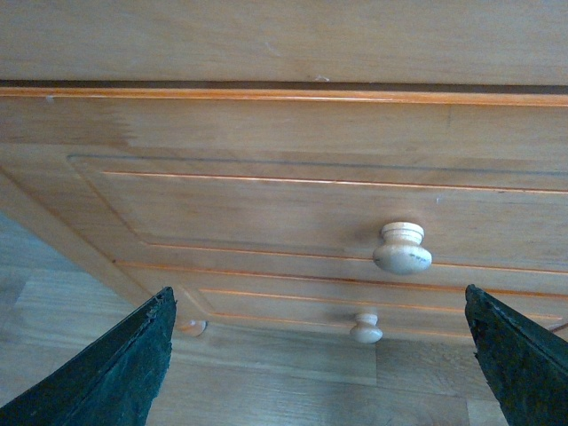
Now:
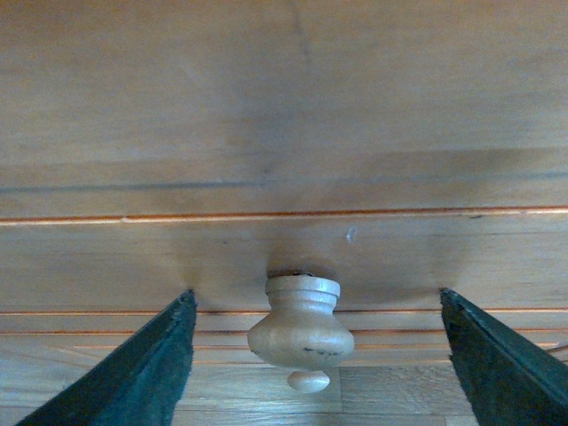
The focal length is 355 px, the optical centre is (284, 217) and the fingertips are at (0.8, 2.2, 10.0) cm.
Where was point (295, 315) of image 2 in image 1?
[402, 241]
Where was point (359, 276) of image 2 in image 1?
[436, 227]
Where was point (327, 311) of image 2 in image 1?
[418, 242]
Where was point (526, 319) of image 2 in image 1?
[535, 280]
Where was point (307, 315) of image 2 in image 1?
[408, 241]
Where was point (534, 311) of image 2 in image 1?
[538, 272]
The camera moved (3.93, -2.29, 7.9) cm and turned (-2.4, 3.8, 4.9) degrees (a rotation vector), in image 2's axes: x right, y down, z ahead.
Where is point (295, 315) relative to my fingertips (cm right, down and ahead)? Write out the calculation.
In image 1: (402, 241)
Lens distortion: small
Corrected for the turn = (402, 241) rotated by (2.4, -3.8, -4.9) degrees = (377, 217)
Shift in y = 217 − 315 = -98 px
Pixels from centre = 217 − 217 = 0 px
Depth = (focal length × move down − pixels from centre × move ahead) / shift = (355 × (-2.29) − 0 × 7.9) / (-98) = (-812.95 − 0) / (-98) = -812.95 / (-98) = 8.3 cm
Right of the camera = (x − centre x) × depth / focal length = (295 − 284) × 8.3 / 355 = 0.3 cm
Down from the camera = (y − centre y) × depth / focal length = (315 − 217) × 8.3 / 355 = 2.3 cm
From the fingertips = (right, down, depth) − fingertips = (0.3, 2.3, 8.3) − (0.8, 2.2, 10.0) = (-0.5, 0.1, -1.7) cm
Would closing now pinch that exact spot? yes
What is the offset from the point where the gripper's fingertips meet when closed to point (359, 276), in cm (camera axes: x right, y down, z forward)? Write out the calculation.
In image 1: (436, 227)
Lens distortion: small
Corrected for the turn = (436, 227) rotated by (2.4, -3.8, -4.9) degrees = (409, 200)
Shift in y = 200 − 276 = -76 px
Pixels from centre = 200 − 217 = -17 px
Depth = (focal length × move down − pixels from centre × move ahead) / shift = (355 × (-2.29) − (-17) × 7.9) / (-76) = (-812.95 − (-134.3)) / (-76) = -678.65 / (-76) = 8.9 cm
Right of the camera = (x − centre x) × depth / focal length = (359 − 284) × 8.9 / 355 = 1.9 cm
Down from the camera = (y − centre y) × depth / focal length = (276 − 217) × 8.9 / 355 = 1.5 cm
From the fingertips = (right, down, depth) − fingertips = (1.9, 1.5, 8.9) − (0.8, 2.2, 10.0) = (1.1, -0.7, -1.1) cm
Would closing now pinch that exact spot? maybe
